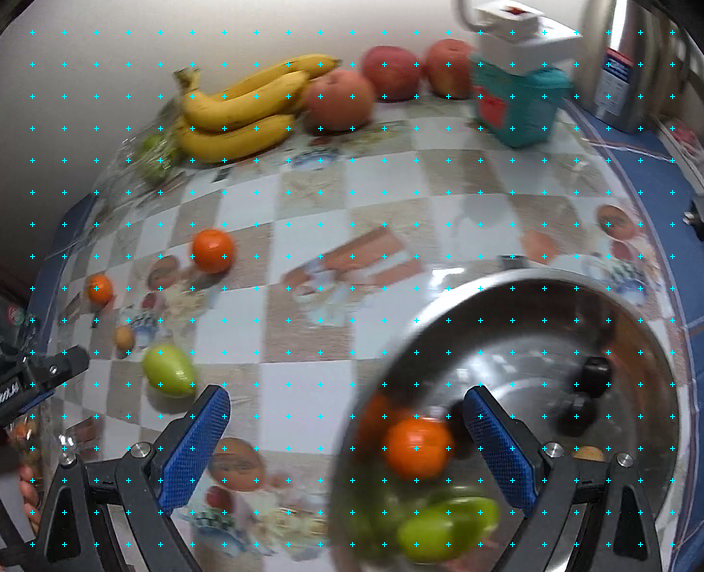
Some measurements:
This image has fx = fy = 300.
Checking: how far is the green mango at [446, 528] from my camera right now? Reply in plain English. It's about 0.103 m away.
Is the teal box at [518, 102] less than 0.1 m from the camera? No
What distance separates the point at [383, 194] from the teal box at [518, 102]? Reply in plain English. Looks like 0.153 m.
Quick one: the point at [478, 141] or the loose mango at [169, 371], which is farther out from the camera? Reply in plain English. The point at [478, 141] is the farther one.
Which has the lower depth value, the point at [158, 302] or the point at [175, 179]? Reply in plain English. It's the point at [158, 302].
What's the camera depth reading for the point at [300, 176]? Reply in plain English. 0.264 m, roughly.
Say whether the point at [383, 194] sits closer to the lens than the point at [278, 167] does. Yes
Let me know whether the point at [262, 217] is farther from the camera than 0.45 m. No
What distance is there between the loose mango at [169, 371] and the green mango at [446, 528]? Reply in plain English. Estimated: 0.202 m.
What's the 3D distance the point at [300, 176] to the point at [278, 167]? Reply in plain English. My estimate is 0.034 m.
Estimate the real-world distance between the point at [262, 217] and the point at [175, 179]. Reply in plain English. Roughly 0.200 m.
